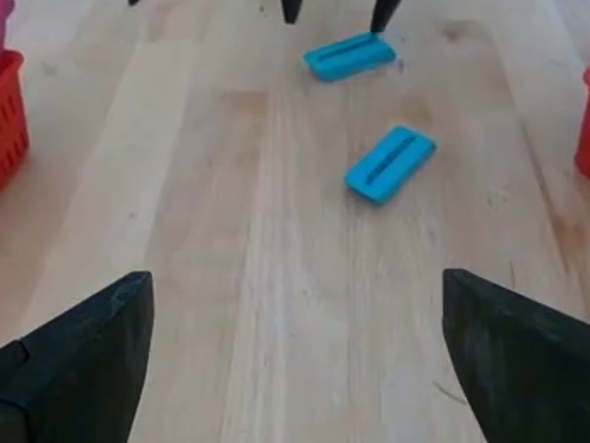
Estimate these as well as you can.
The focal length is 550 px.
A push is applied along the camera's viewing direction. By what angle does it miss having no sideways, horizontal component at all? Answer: Around 38°
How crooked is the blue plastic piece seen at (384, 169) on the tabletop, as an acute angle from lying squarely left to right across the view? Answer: Around 50°
